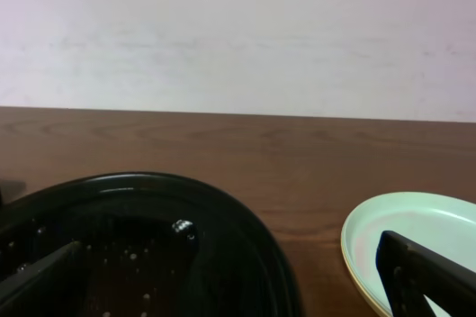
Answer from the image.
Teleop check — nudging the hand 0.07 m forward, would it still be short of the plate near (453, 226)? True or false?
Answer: True.
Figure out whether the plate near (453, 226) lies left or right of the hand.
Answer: Right.
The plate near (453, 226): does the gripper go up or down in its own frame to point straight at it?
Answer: Down.
